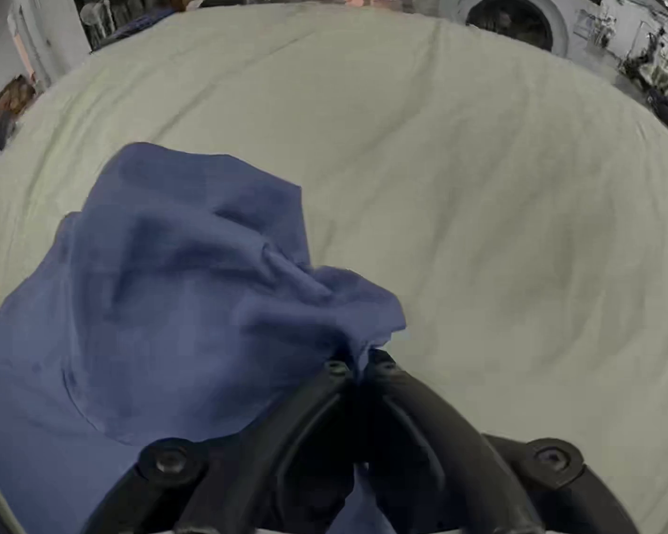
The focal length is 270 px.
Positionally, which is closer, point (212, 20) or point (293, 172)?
point (293, 172)

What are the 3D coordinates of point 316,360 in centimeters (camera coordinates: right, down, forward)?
(-0.8, 3.9, 10.7)

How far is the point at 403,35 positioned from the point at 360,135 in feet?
0.814

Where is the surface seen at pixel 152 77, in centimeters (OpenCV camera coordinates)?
(-26.2, -24.8, 25.2)

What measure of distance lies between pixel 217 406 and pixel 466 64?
36.2cm

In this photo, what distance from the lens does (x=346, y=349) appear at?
10.6cm

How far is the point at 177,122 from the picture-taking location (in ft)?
0.623

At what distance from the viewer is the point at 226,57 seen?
0.248m

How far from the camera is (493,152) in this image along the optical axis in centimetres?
15.2

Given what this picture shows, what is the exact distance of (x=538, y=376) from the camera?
9.7 centimetres

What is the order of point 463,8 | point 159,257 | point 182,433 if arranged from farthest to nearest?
point 463,8, point 159,257, point 182,433

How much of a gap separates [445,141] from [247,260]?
147 mm

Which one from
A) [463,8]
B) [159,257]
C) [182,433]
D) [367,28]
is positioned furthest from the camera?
[463,8]

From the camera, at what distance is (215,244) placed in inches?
4.67

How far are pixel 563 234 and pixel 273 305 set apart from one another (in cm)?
16.9

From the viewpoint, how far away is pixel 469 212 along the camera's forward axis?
0.439ft

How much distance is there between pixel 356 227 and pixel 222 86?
21.4cm

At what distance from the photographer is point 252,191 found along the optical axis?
0.130m

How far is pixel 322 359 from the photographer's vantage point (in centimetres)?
10.7

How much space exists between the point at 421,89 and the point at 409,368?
0.217m

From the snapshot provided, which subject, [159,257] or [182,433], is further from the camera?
[159,257]

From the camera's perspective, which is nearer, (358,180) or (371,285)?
(371,285)

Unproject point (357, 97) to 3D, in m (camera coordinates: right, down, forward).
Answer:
(0.016, -0.134, 0.184)
